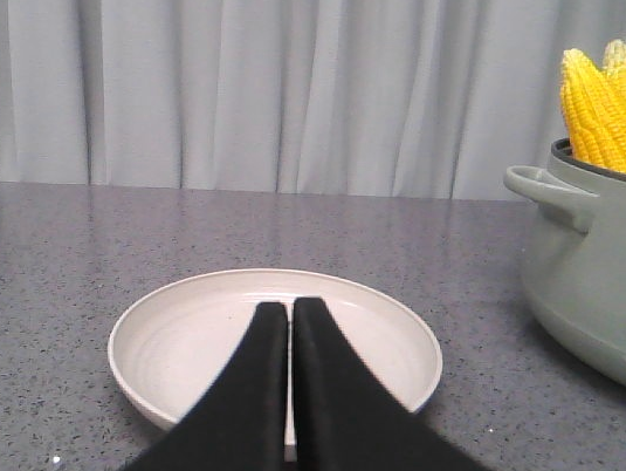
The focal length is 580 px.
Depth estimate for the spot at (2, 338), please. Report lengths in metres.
around 0.386 m
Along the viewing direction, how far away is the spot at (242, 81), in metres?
around 0.727 m
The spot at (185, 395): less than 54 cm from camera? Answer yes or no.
yes
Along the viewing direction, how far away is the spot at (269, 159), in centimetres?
around 77.2 cm
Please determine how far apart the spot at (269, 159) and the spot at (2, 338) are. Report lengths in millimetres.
around 447 mm
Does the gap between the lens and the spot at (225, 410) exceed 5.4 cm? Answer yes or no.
yes
